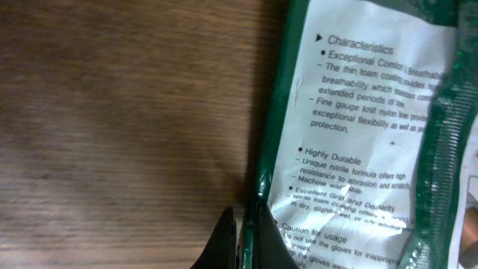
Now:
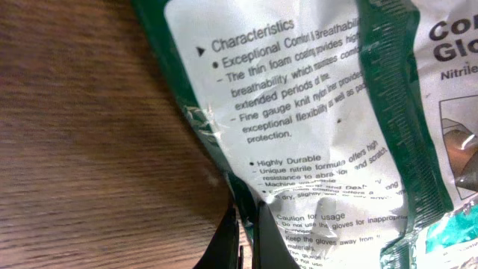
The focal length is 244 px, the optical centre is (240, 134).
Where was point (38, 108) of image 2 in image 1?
[204, 97]
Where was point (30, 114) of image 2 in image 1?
[197, 101]
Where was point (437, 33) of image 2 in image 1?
out of view
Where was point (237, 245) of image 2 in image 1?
on the gripper
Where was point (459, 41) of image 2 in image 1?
out of view
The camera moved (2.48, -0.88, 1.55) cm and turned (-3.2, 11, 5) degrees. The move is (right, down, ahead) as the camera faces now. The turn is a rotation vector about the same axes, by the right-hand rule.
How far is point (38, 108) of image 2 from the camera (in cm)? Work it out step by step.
Match in image 1: (204, 97)
Lens distortion: small
With the camera's turn undone = (204, 97) rotated by (3.2, -11, -5) degrees = (150, 86)
Disparity in x = 150 − 38 = 112 px
Pixels from centre = 150 − 240 = -90 px
Depth = (focal length × move right − pixels from centre × move ahead) / disparity = (244 × 2.48 − (-90) × 1.55) / 112 = (605.12 − (-139.5)) / 112 = 744.62 / 112 = 6.6 cm
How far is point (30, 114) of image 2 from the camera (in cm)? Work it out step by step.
Match in image 1: (197, 101)
Lens distortion: small
With the camera's turn undone = (197, 101) rotated by (3.2, -11, -5) degrees = (142, 91)
Disparity in x = 142 − 30 = 112 px
Pixels from centre = 142 − 240 = -98 px
Depth = (focal length × move right − pixels from centre × move ahead) / disparity = (244 × 2.48 − (-98) × 1.55) / 112 = (605.12 − (-151.9)) / 112 = 757.02 / 112 = 6.8 cm
